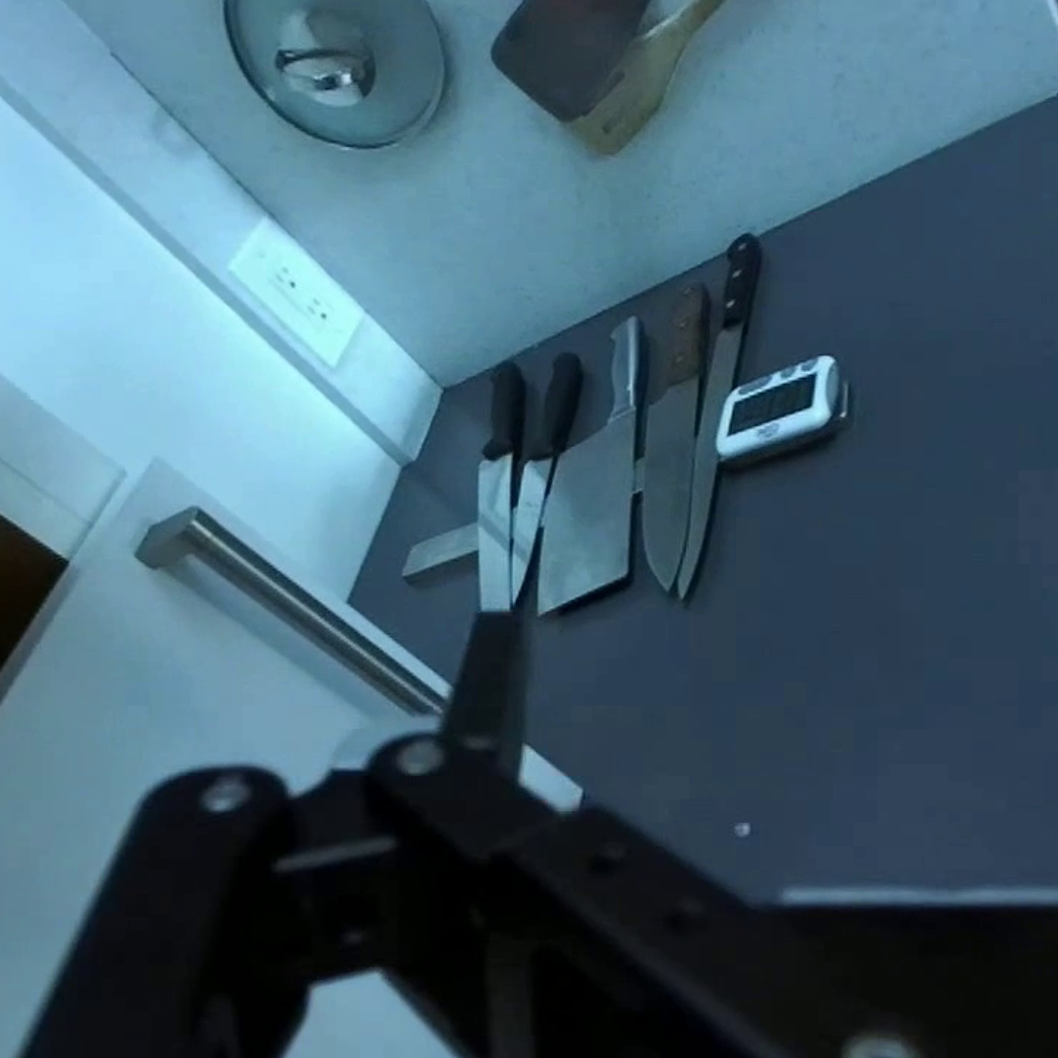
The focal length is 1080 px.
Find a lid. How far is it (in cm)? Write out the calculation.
Position in the image: (337, 56)
Edges: (244, 74), (444, 74)
Size in the image = 444 - 244 = 200 px
Physical size ~ 15.9 cm
Distance = focal length * physical size / size in the image = 1080 * 15.9 / 200 = 85.9 cm
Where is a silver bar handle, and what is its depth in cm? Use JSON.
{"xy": [187, 534], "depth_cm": 41.5}
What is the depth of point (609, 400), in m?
0.858
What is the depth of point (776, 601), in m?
0.610
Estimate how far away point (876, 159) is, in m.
0.822
